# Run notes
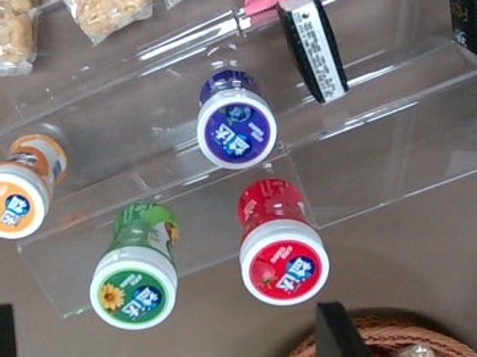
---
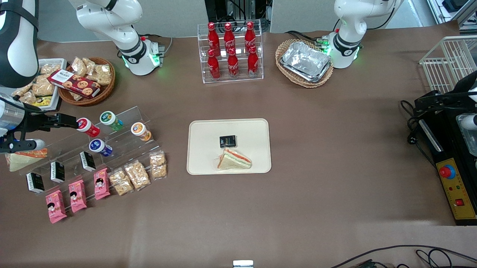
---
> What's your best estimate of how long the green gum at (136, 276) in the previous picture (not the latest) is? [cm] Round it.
9 centimeters
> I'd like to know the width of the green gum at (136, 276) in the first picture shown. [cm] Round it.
5 centimeters
